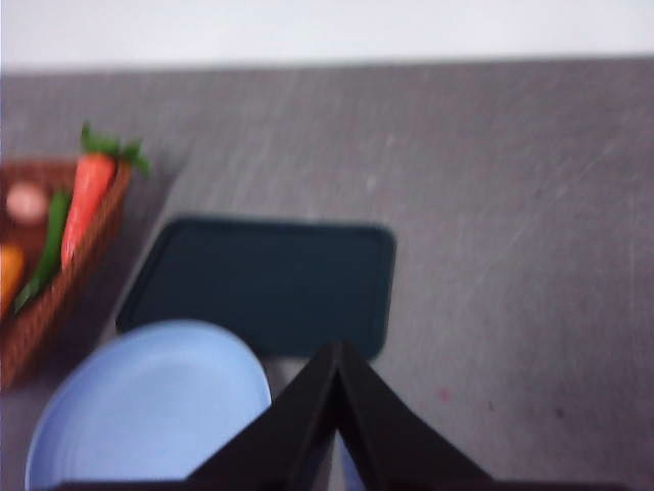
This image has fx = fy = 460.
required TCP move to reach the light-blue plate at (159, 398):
158 mm to the left, then 209 mm down, then 235 mm forward
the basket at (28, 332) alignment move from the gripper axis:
267 mm to the left, then 145 mm down
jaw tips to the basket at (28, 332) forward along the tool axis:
243 mm
